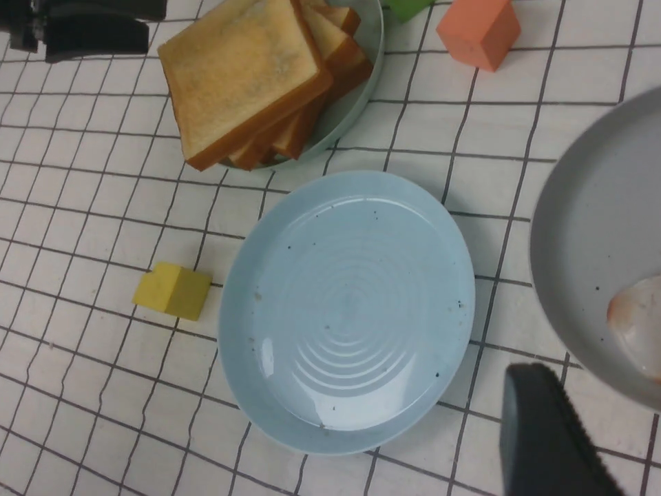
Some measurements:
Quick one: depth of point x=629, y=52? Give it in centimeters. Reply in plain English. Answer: The z-distance from the camera to point x=629, y=52 is 37.8 cm.
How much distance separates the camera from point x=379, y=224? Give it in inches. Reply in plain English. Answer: The estimated depth of point x=379, y=224 from the camera is 16.9 in.
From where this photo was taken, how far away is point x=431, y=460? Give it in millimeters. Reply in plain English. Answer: Relative to the camera, point x=431, y=460 sits at a depth of 360 mm.
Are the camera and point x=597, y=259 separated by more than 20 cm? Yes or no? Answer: Yes.
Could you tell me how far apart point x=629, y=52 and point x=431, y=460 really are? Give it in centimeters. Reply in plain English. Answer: Point x=629, y=52 and point x=431, y=460 sit about 27.5 cm from each other.
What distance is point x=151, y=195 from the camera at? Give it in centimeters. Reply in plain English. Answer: Measured from the camera, point x=151, y=195 is 56.7 cm away.
